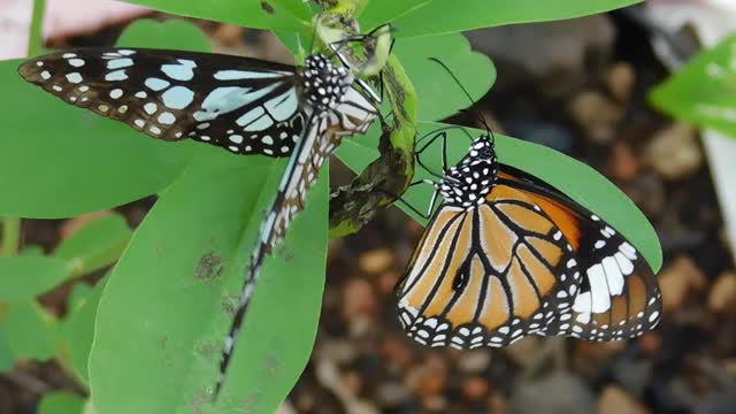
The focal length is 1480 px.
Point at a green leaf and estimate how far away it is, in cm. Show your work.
Pixel: (530, 163)
Endpoints: (349, 140), (654, 232)
Size in pixels = sqrt((654 - 349)**2 + (232 - 140)**2) = 319 px
Physical size ~ 4.9 cm
Depth = focal length * physical size / size in pixels = 1480 * 4.9 / 319 = 22.7 cm
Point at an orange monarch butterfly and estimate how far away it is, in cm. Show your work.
Pixel: (520, 263)
Endpoints: (421, 240), (660, 298)
Size in pixels = sqrt((660 - 421)**2 + (298 - 240)**2) = 246 px
Physical size ~ 4.2 cm
Depth = focal length * physical size / size in pixels = 1480 * 4.2 / 246 = 25.3 cm
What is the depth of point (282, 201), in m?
0.192
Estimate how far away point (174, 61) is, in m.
0.200
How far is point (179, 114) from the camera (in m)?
0.205
